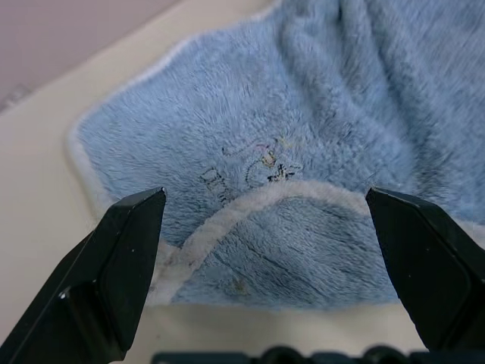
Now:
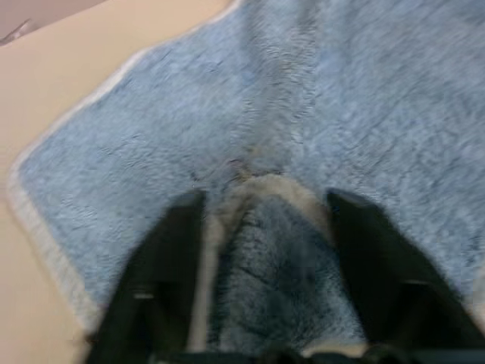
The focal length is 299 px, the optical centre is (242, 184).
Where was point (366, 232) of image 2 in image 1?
on the gripper
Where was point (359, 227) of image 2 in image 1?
on the gripper
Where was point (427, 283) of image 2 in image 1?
on the gripper
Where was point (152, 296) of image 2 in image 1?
on the gripper
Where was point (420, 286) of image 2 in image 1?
on the gripper
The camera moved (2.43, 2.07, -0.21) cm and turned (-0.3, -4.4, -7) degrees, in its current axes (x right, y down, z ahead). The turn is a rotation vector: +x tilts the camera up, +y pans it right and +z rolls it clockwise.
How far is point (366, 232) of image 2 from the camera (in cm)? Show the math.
Match in image 1: it moves with the camera, so can't triangulate
Depth by eye ≈ 7.8 cm
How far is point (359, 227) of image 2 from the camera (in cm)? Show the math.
Match in image 1: it moves with the camera, so can't triangulate
Depth by eye ≈ 8.1 cm
